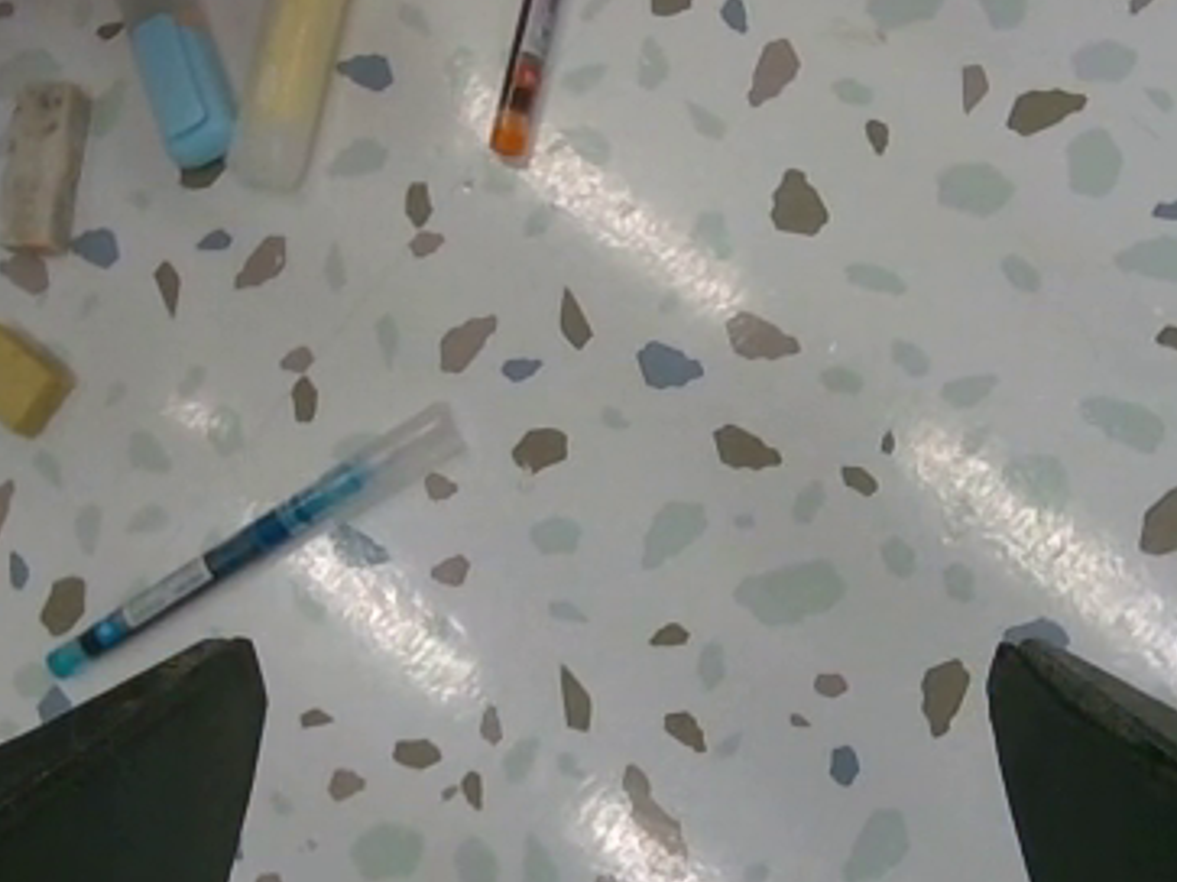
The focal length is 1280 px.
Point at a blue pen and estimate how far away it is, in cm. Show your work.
Location: (423, 442)
Edge pixels: (53, 674), (451, 425)
Apparent size = sqrt((451 - 53)^2 + (674 - 425)^2) = 469 px
True size ≈ 14.1 cm
Depth = focal length * true size / apparent size = 1280 * 14.1 / 469 = 38.5 cm
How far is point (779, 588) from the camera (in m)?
0.337
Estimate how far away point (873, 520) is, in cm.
33.4
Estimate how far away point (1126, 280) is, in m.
0.327
